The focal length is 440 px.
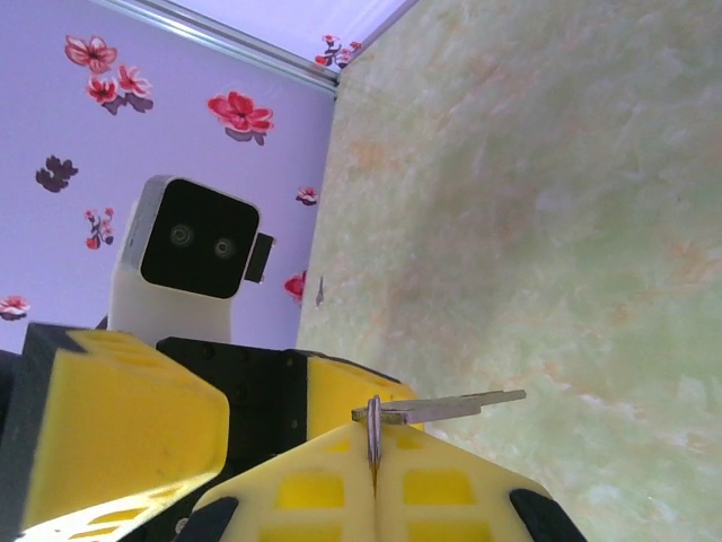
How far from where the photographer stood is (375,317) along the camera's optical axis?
0.534 meters

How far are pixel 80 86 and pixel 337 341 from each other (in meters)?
0.568

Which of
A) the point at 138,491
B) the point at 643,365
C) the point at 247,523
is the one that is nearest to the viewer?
the point at 247,523

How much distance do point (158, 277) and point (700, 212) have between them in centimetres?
28.1

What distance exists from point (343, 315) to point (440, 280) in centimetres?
20.7

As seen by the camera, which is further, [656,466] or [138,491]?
[656,466]

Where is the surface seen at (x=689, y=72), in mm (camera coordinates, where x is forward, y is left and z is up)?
(262, -197, 120)

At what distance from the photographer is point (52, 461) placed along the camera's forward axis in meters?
0.080

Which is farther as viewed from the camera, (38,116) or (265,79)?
(265,79)

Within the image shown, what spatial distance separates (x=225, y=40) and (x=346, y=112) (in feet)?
0.856

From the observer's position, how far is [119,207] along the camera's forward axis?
710mm

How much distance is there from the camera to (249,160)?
2.651 ft

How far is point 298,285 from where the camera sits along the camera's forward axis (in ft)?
2.800

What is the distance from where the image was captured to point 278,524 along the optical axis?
5.9 cm

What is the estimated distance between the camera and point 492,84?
41.9cm

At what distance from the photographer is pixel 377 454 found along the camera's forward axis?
0.246 ft

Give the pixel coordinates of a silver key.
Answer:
[446,408]

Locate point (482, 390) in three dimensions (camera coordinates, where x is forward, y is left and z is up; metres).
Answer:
(0.363, -0.098, -0.098)
